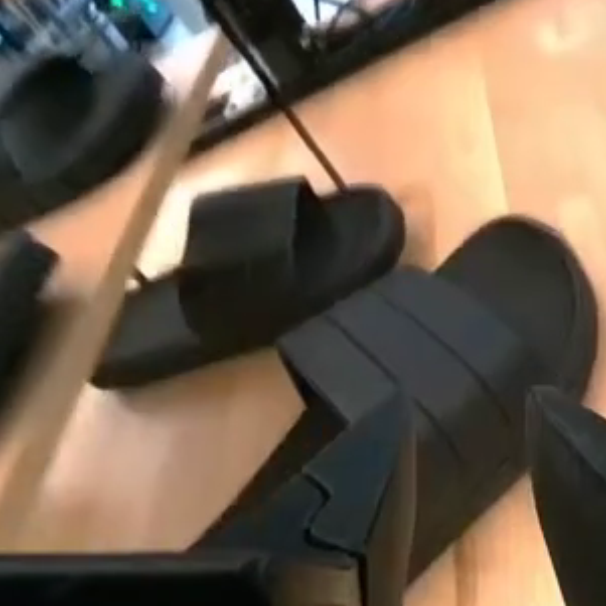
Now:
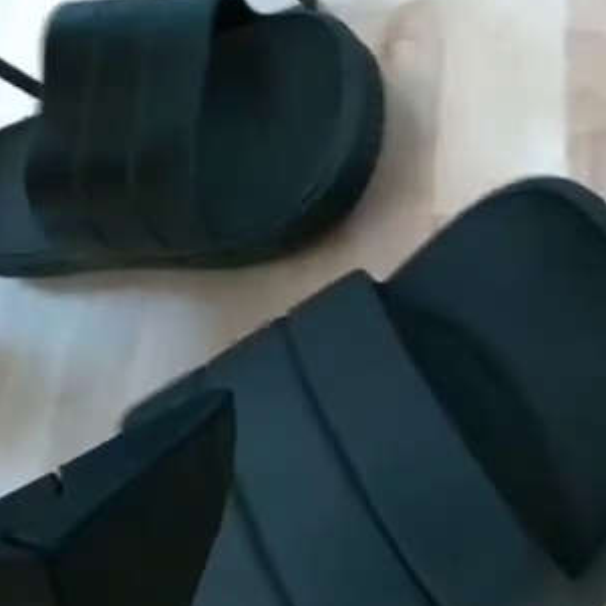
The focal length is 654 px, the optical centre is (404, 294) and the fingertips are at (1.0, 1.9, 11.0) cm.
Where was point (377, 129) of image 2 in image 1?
[401, 228]
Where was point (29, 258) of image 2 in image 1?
[165, 352]
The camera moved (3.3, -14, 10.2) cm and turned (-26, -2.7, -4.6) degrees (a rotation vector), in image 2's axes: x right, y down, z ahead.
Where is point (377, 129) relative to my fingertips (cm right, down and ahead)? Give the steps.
Same point in image 1: (401, 228)
Lens distortion: small
Without the rotation = (401, 228) rotated by (26, 2.7, 4.6) degrees = (454, -110)
Parallax in y = -110 − 129 = -239 px
Pixels from centre = -110 − 294 = -404 px
Depth = (focal length × move down − pixels from centre × move ahead) / parallax = (654 × (-14) − (-404) × 10.2) / (-239) = (-9156 − (-4120.8)) / (-239) = -5035.2 / (-239) = 21.1 cm
Right of the camera = (x − centre x) × depth / focal length = (377 − 404) × 21.1 / 654 = -0.9 cm
Down from the camera = (y − centre y) × depth / focal length = (129 − 294) × 21.1 / 654 = -5.3 cm
Offset = (right, down, depth) − fingertips = (-0.9, -5.3, 21.1) − (1.0, 1.9, 11.0) = (-1.9, -7.2, 10.1) cm
Between the fingers? no
